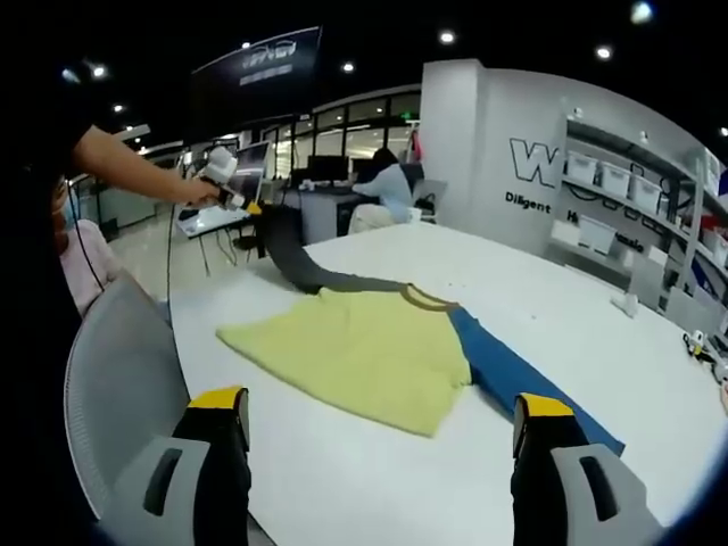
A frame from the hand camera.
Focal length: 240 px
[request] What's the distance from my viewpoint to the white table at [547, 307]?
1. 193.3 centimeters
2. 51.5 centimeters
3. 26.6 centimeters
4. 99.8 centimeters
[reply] 2.
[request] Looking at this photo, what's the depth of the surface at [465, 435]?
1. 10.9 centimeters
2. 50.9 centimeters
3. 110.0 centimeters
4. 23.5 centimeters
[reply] 4.
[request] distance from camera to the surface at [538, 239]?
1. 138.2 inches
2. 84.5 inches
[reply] 2.
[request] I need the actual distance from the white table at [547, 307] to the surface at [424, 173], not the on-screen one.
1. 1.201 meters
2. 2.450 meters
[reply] 2.
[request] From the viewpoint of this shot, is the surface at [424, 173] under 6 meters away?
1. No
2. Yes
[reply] 2.
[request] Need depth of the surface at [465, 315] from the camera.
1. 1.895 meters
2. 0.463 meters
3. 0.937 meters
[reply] 2.
